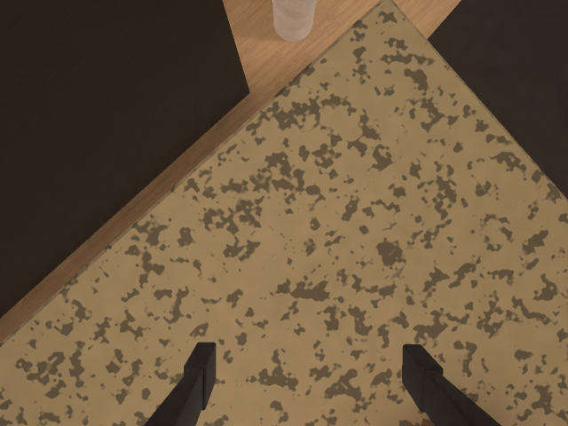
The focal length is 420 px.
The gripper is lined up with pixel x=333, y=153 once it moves 2 cm to the right and 8 cm up.
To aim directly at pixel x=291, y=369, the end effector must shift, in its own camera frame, down.
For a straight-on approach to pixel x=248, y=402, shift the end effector 3 cm to the left and 4 cm down.
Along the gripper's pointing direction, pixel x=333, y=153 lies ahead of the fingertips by 6 cm.
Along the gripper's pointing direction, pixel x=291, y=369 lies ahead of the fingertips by 6 cm.
